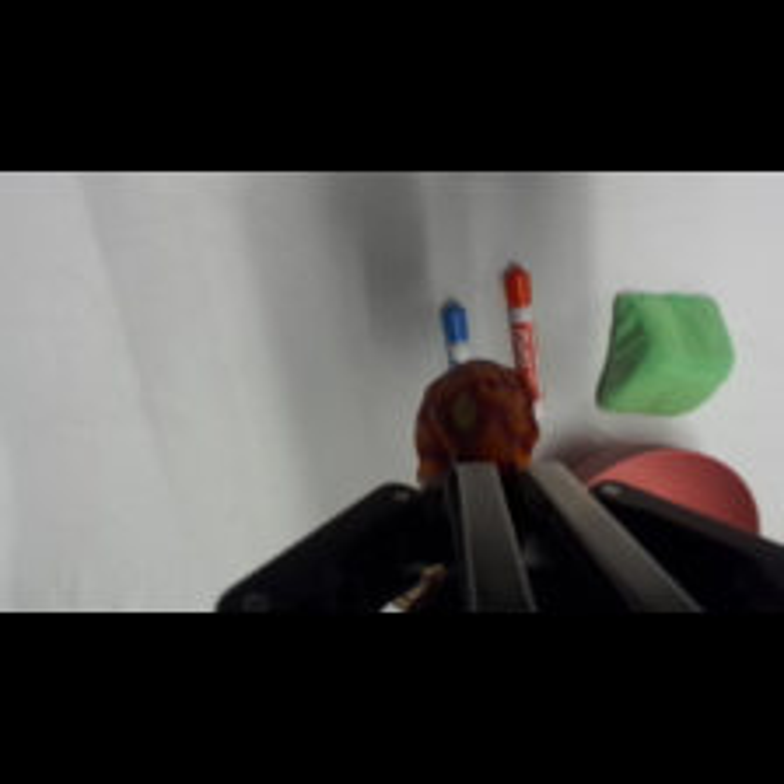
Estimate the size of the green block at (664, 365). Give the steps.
True size ≈ 9.5 cm
Edge pixels: (662, 415), (669, 296)
Size in pixels = sqrt((669 - 662)^2 + (415 - 296)^2) = 119 px
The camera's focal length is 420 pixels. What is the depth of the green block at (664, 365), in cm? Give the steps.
Distance from the camera = focal length * true size / size in pixels = 420 * 9.5 / 119 = 33.5 cm
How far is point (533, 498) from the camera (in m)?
0.106
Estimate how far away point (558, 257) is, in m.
0.333
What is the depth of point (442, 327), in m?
0.338
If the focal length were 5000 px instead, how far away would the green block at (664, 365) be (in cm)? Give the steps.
Distance from the camera = focal length * true size / size in pixels = 5000 * 9.5 / 119 = 399.2 cm
